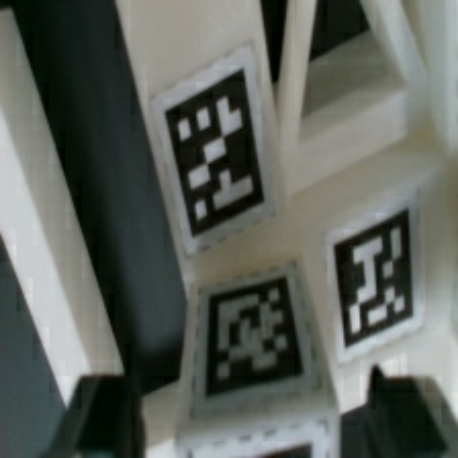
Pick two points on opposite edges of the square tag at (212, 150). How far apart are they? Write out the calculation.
Real size ≈ 2.4 cm
Edge pixels: (165, 159), (264, 142)
Size in the image = √((264 - 165)² + (159 - 142)²) = 100 px
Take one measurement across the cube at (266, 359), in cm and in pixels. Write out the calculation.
Real size ≈ 3.0 cm
Edge pixels: (185, 359), (324, 359)
Size in the image = 324 - 185 = 139 px
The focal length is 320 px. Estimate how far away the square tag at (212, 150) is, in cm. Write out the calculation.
Distance = focal length · real size / size in the image = 320 · 2.4 / 100 = 7.7 cm
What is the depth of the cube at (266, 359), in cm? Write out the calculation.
Distance = focal length · real size / size in the image = 320 · 3.0 / 139 = 6.9 cm
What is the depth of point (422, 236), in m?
0.09
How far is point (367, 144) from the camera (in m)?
0.09
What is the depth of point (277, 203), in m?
0.08
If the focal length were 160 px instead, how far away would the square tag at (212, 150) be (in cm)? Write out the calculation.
Distance = focal length · real size / size in the image = 160 · 2.4 / 100 = 3.8 cm
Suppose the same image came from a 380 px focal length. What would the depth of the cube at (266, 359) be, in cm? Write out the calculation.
Distance = focal length · real size / size in the image = 380 · 3.0 / 139 = 8.2 cm
